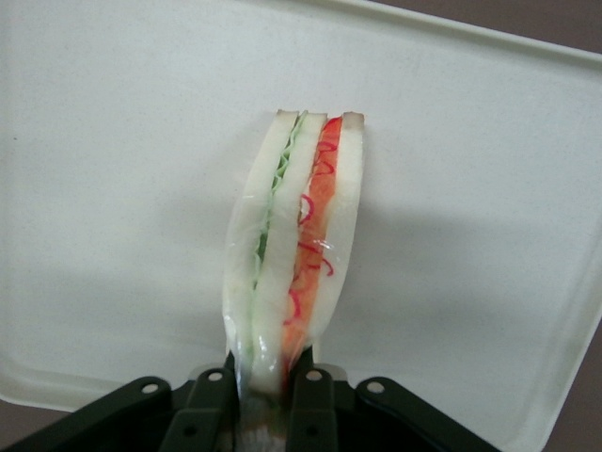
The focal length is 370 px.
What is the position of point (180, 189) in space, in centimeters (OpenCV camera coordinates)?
(-7.1, -2.4, 21.0)

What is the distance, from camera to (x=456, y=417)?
0.250 m

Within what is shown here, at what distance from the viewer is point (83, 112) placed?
0.652 feet

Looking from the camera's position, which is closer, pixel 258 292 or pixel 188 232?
pixel 258 292

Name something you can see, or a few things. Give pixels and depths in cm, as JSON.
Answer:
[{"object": "tray", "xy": [113, 188], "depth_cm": 20.9}, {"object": "sandwich", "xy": [296, 245], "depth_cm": 13.7}]

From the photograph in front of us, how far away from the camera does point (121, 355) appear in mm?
236

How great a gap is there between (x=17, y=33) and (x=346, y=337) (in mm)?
248

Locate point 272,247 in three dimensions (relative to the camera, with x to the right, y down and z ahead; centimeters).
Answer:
(-1.2, 0.6, 13.7)

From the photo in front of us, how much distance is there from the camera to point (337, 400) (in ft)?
0.365

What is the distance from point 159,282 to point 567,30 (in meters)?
0.266

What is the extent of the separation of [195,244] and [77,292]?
8.2 cm

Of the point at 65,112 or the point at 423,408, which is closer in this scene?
the point at 423,408

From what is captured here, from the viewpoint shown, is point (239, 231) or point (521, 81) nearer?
point (239, 231)

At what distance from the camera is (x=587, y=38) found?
0.191 metres

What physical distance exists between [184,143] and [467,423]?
0.852 feet

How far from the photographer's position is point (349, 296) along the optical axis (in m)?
0.226

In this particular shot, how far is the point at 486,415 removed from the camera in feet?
0.818

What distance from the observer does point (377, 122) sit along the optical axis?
20.1cm
